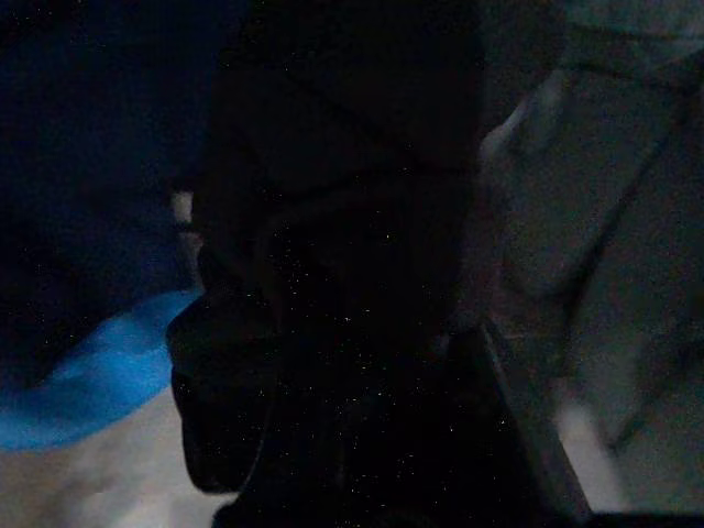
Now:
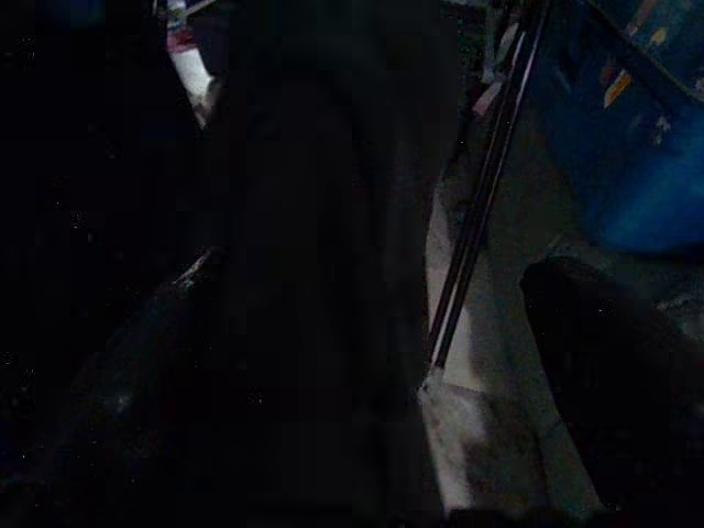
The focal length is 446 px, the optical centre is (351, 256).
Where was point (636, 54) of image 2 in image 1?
out of view
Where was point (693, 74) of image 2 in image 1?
out of view
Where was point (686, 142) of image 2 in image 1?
out of view
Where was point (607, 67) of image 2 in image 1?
out of view
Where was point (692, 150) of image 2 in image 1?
out of view
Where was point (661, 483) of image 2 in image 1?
on the gripper
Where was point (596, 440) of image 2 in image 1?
on the gripper
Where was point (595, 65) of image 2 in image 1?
out of view
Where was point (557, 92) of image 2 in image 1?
out of view
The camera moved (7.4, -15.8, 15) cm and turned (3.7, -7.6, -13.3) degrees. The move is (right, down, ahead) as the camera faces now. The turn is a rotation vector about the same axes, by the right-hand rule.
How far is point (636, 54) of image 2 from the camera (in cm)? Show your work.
Match in image 1: out of view, so can't triangulate
Depth by eye ≈ 47.6 cm
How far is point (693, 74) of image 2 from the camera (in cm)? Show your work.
Match in image 1: out of view, so can't triangulate
Depth by eye ≈ 39.7 cm
